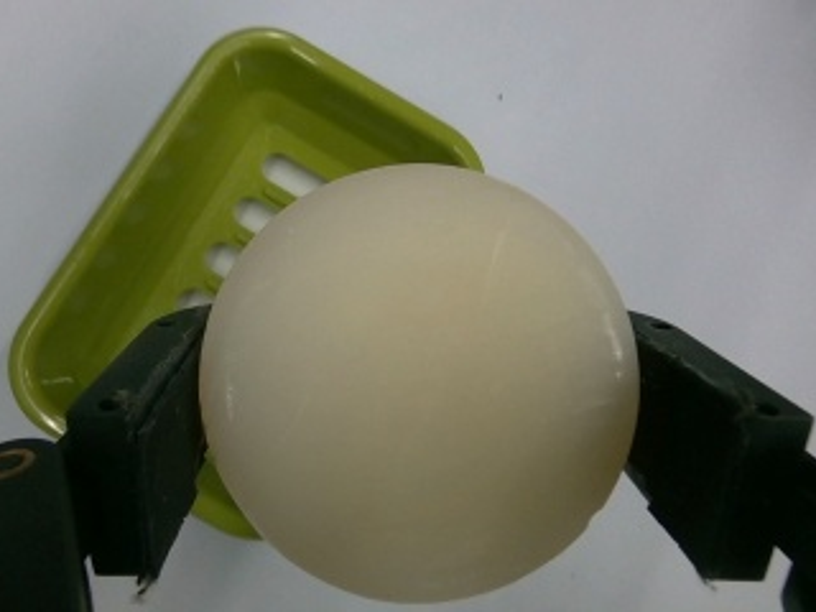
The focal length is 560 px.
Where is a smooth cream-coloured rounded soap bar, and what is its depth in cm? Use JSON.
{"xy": [419, 371], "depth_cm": 7.4}
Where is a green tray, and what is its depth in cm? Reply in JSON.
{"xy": [276, 121], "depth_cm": 18.5}
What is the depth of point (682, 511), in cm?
7.6
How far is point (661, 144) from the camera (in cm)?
21.1
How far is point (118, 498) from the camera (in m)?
0.066
